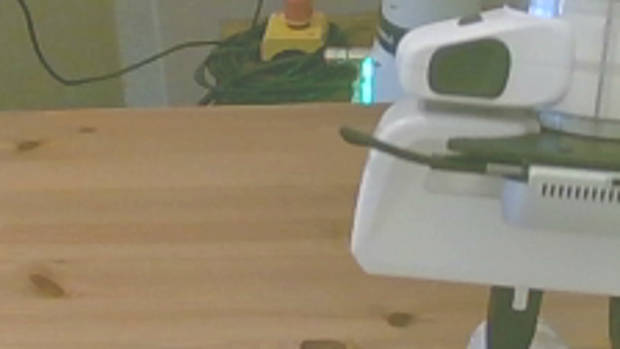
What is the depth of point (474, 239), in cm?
45.6
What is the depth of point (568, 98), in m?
0.414
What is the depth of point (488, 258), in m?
0.457
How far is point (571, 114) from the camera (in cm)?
41.6
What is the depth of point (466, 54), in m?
0.423
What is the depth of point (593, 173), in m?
0.445
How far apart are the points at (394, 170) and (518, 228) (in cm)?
5.7
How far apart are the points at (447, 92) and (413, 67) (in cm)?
1.6
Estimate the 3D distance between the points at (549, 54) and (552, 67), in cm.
0.5
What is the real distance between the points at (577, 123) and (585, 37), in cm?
3.7
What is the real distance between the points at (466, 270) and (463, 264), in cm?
0.3
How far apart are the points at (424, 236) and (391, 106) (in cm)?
5.7
